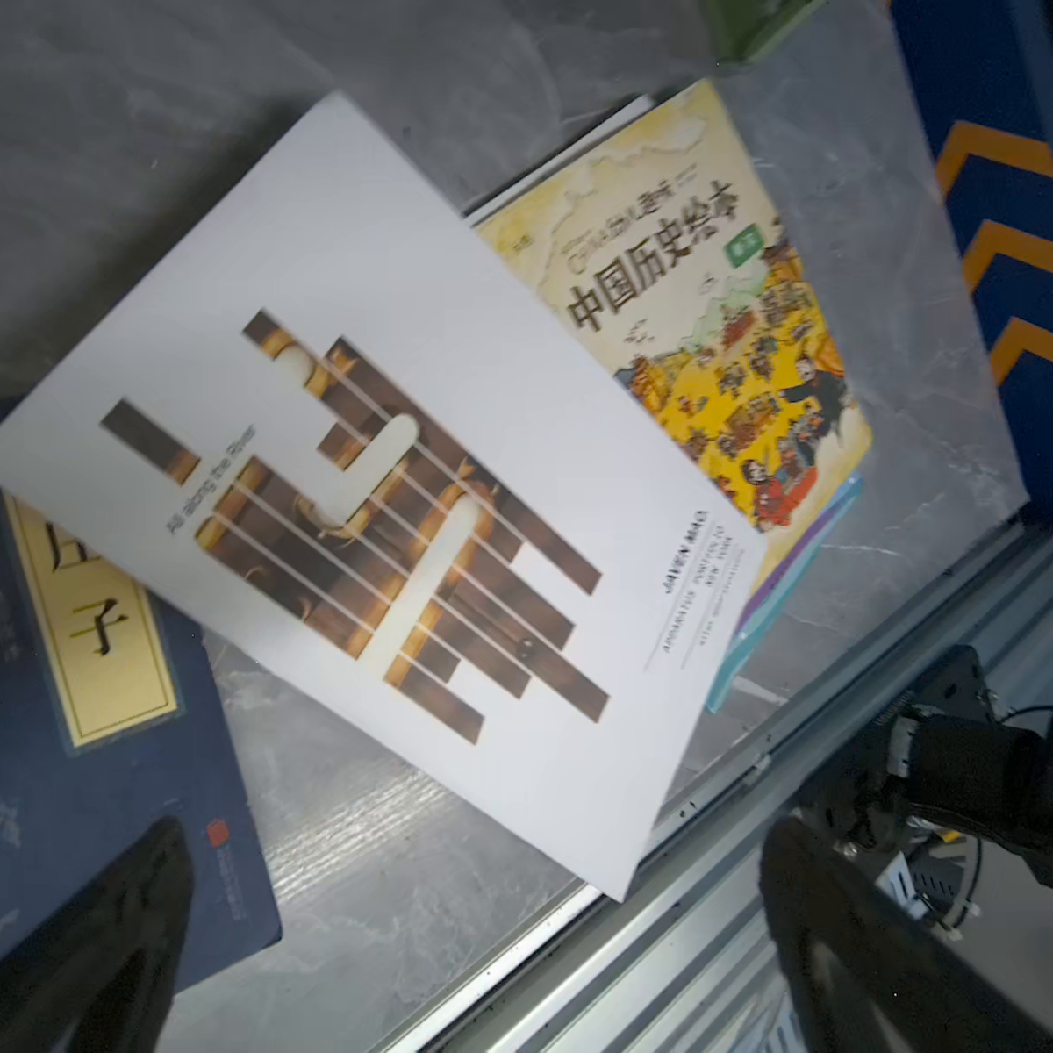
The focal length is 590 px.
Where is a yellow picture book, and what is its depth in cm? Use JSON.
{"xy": [650, 243], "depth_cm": 32.7}
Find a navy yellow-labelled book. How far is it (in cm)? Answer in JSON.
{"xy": [12, 718], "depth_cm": 17.8}
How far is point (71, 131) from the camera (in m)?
0.213
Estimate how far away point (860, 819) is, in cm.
35.7
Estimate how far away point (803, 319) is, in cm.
36.4
